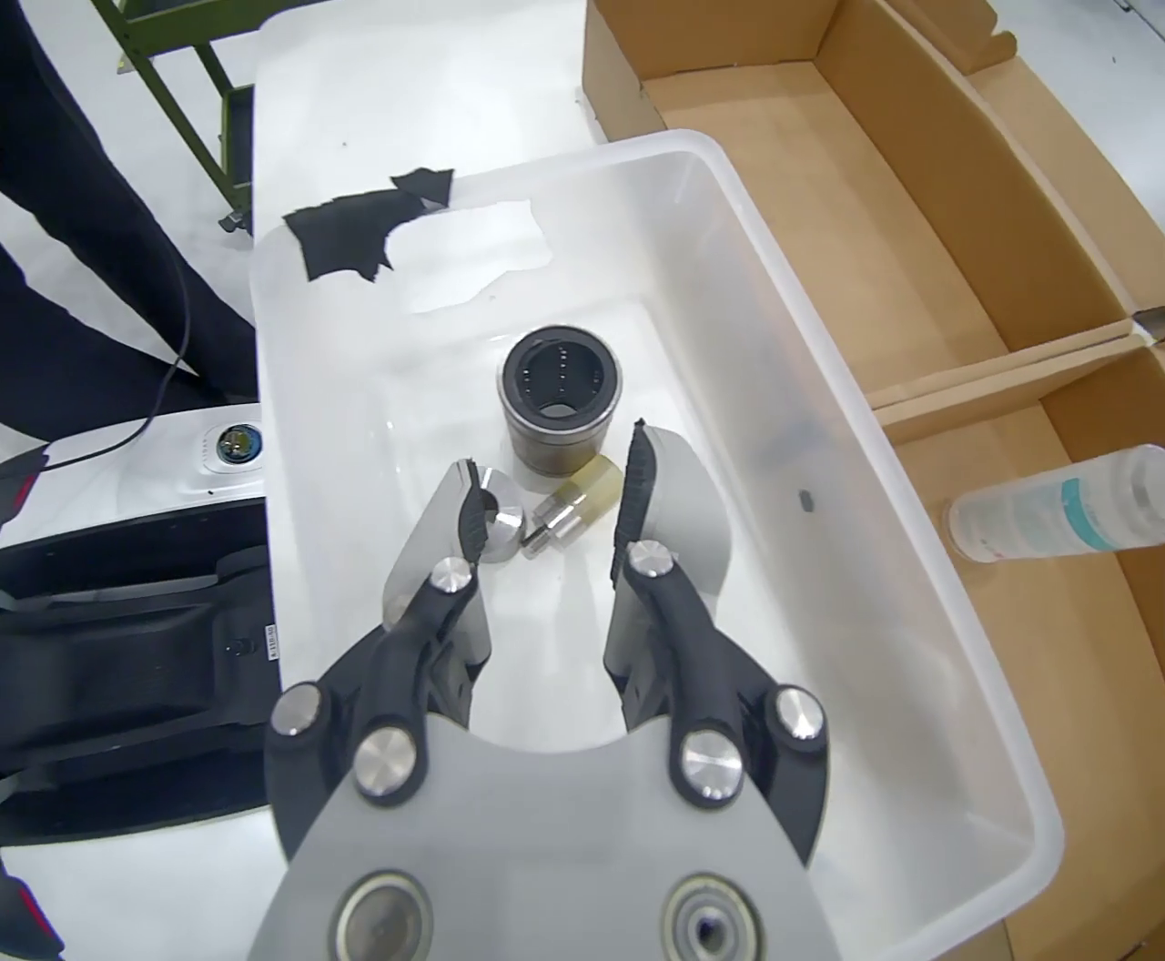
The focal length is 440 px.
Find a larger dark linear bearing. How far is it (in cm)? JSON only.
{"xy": [560, 381], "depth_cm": 20.8}
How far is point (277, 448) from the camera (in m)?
0.14
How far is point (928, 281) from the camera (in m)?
0.27
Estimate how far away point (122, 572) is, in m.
0.53
